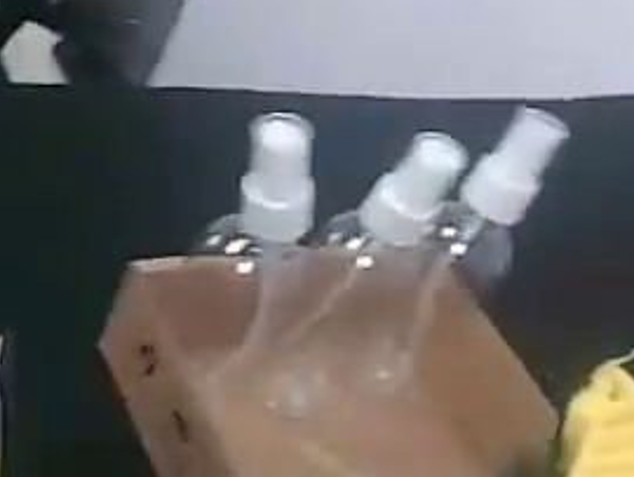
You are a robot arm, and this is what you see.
### What depth does the camera see the surface at [266, 252] at? (in cm)
43.1 centimetres

### Of the two, the surface at [508, 337] and the surface at [125, 407], which one is farther back?
the surface at [508, 337]

### closer one? the surface at [390, 12] / the surface at [15, 24]
the surface at [390, 12]

### Where along the depth axis is the surface at [116, 137], counting from the camera? (in cm)
54.5 centimetres

### Where along the depth axis is the surface at [475, 43], counting from the camera? (in cm)
97.3 centimetres

